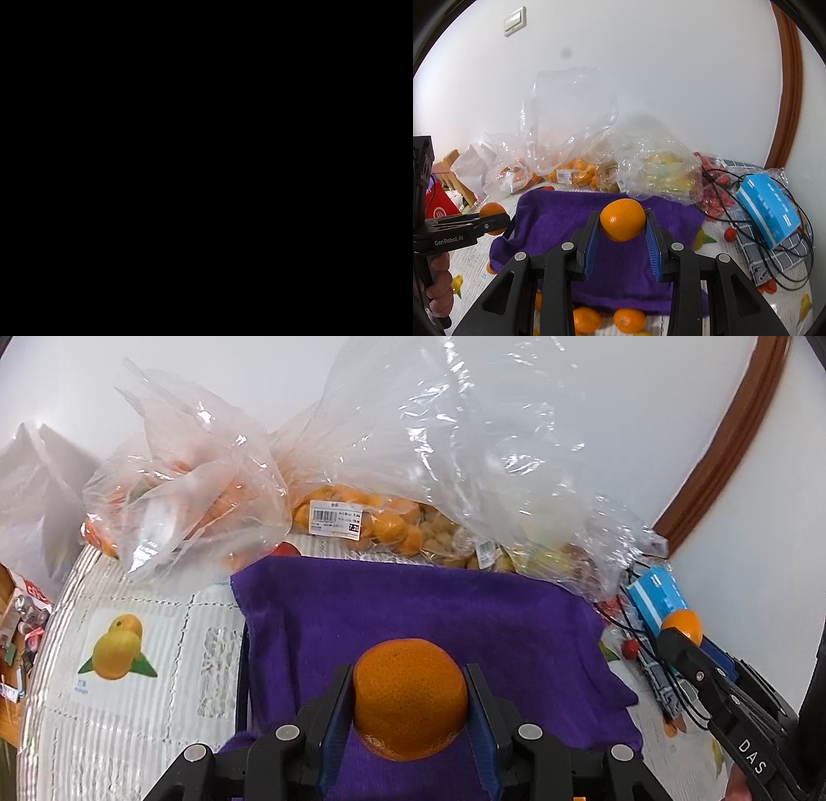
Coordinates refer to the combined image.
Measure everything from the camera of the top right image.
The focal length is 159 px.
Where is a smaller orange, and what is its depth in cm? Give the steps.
Pixel: (622, 219)
Opposite edges: (603, 229), (643, 209)
Span in the image = sqrt((643 - 603)^2 + (229 - 209)^2) = 45 px
Physical span ≈ 3.2 cm
Depth = focal length * physical span / span in the image = 159 * 3.2 / 45 = 11.3 cm
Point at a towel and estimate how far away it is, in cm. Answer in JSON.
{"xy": [573, 214], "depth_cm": 31.9}
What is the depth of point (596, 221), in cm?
10.4
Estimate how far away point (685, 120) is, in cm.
37.2
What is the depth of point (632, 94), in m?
0.352
